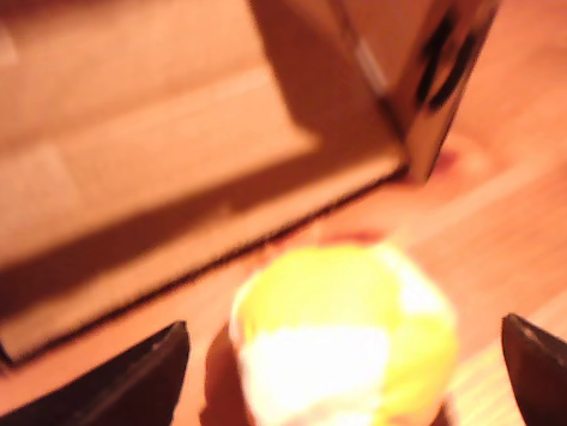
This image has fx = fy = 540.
What is the distance between the camera and pixel [486, 16]? Measure in centimetres. Return JSON. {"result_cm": 13.5}
I want to know how far pixel [492, 364] is from the camera. Measure in centimetres. Return JSON. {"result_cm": 15.8}
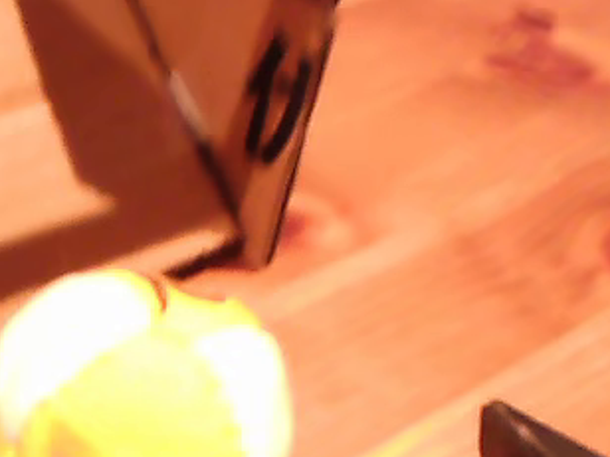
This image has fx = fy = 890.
What is the distance between the camera and pixel [244, 42]? Measure in centimetres. Return JSON. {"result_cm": 19.9}
I want to know how far pixel [179, 339] is from the camera. Measure in centimetres. Return JSON. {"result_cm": 16.0}
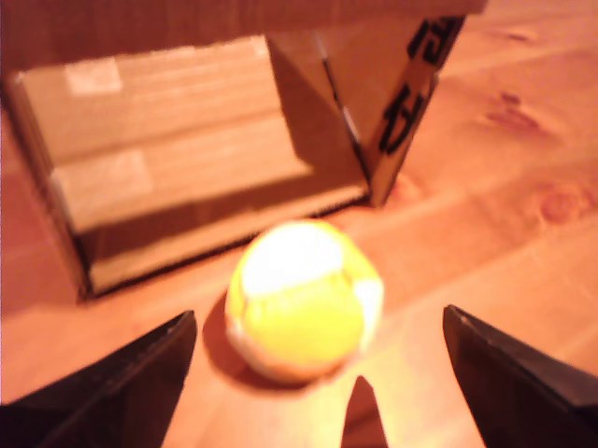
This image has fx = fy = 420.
What is the distance between the camera and pixel [580, 97]? Measure in centimetres. Return JSON. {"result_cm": 33.6}
I want to know how far pixel [243, 323] is from the camera. Measure in centimetres. Return JSON. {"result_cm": 13.9}
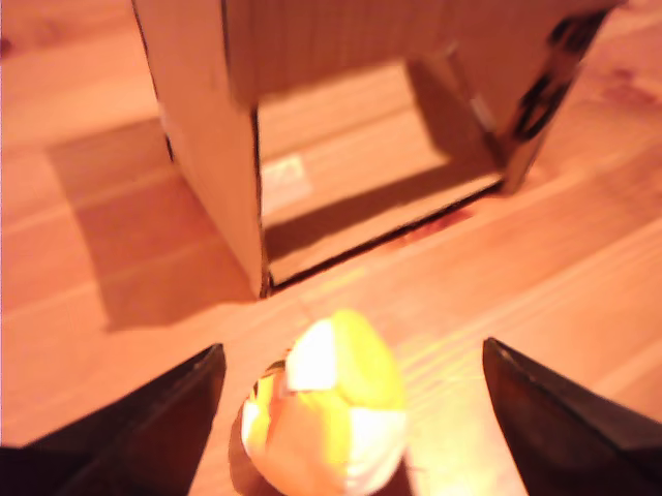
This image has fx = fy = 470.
What is the distance between the camera and pixel [521, 415]? Measure in centimetres. Return JSON. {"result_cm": 10.4}
I want to know how far pixel [281, 472] is from the camera. Measure in centimetres. Return JSON. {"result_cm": 13.6}
